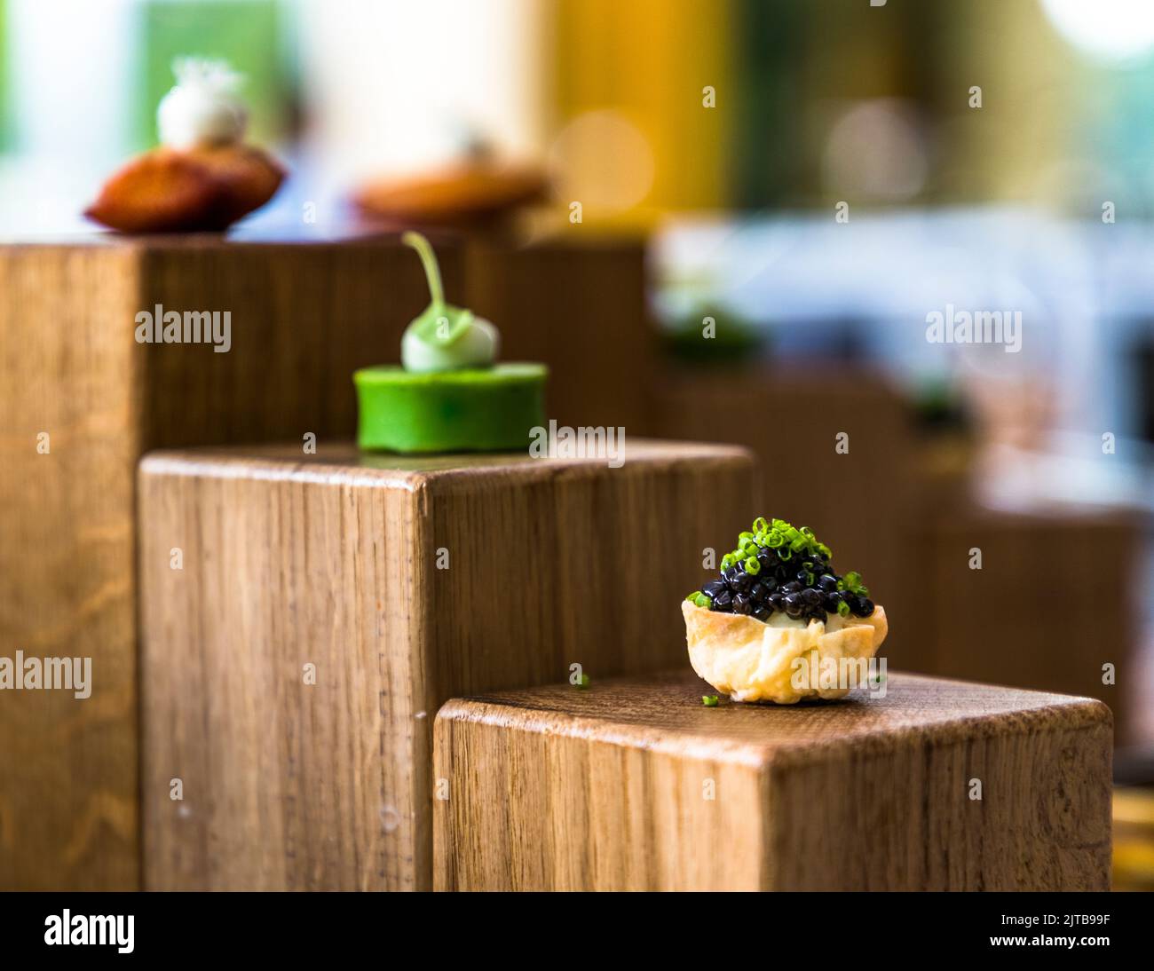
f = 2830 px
<question>how far away is the crisp pastry shell at (773, 653) from the camera in this shot
Report lengths in cm. Digits only.</question>
<answer>56.3</answer>
<question>The crisp pastry shell at (773, 653): how long, in cm? Digits only.</question>
<answer>3.8</answer>
<question>Looking at this photo, what's the depth of the wooden block at (771, 793), in cm? Digits only.</question>
<answer>52.4</answer>
